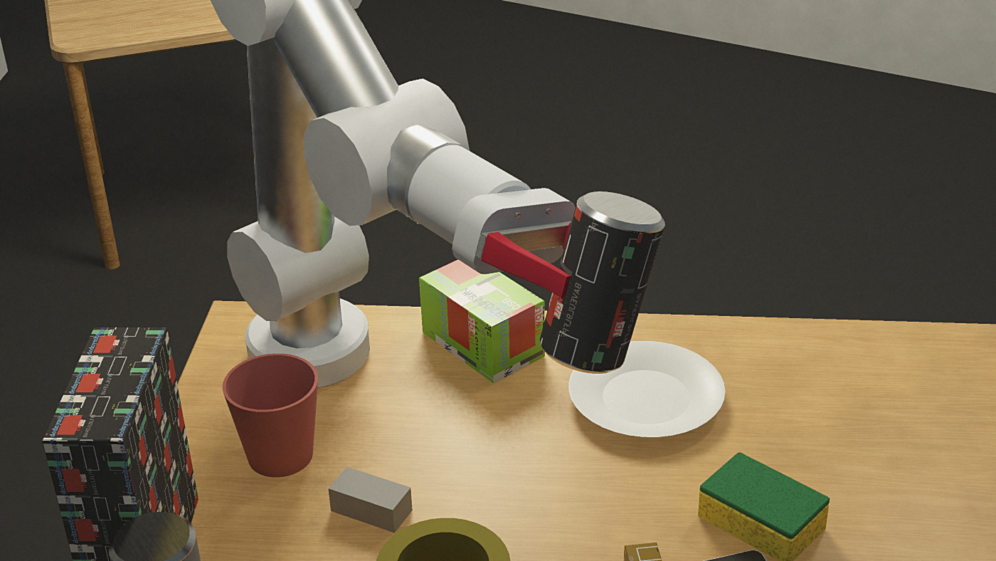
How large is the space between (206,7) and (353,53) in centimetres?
155.7

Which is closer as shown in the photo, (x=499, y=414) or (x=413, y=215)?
(x=413, y=215)

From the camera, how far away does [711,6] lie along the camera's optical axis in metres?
3.558

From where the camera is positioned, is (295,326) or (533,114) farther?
(533,114)

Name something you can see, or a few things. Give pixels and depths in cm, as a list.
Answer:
- plate (651, 391): 144.4 cm
- box (119, 439): 110.6 cm

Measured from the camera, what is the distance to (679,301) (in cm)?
266.8

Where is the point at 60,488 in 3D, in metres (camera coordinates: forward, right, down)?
(1.134, -0.340, 0.161)

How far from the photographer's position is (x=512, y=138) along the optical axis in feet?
10.506

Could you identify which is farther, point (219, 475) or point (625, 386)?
point (625, 386)

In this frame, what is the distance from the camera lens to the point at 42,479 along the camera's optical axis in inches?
90.61

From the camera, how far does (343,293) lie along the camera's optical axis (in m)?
2.715

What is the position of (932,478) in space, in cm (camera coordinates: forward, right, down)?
(133.5, 39.7, 18.1)

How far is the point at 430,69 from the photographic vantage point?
350.1 cm

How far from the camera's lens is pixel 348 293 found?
2.714 meters

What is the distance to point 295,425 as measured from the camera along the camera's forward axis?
1.322m

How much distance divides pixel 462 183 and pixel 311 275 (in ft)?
1.038

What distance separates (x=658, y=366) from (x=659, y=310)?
1.181 metres

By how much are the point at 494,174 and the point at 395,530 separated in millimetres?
351
